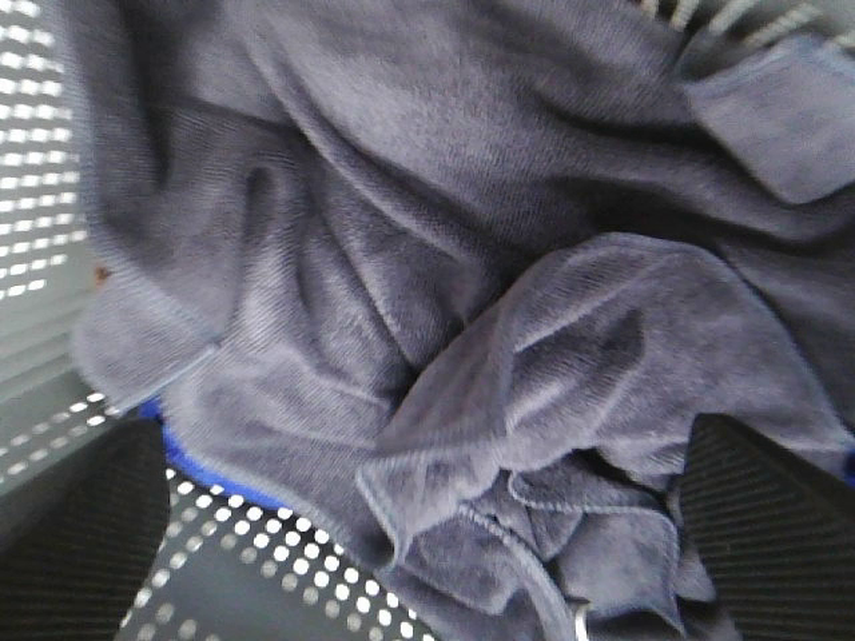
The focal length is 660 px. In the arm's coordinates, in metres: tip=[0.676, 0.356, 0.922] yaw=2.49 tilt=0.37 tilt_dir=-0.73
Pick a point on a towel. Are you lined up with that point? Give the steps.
Towel: at (468, 267)
Where the gripper would land: (510, 333)
Error right in the image ≈ -0.023 m
Error up in the image ≈ 0.005 m
Image right, in the arm's axes = (cos(yaw), sin(yaw)) = (cos(2.49), sin(2.49)) = (-0.795, 0.606)
Image up, in the arm's axes = (-sin(yaw), cos(yaw)) = (-0.606, -0.795)
Move = error right × image right + error up × image up = -0.023 × (-0.795, 0.606) + 0.005 × (-0.606, -0.795) = (0.015, -0.018) m
Target = tip + move = (0.676, 0.356) + (0.015, -0.018) = (0.691, 0.338) m
Distance to move = √(0.015² + (-0.018)²) = 0.023 m
Lined up (within 0.02 m)? 0.023 ≥ 0.02, so no
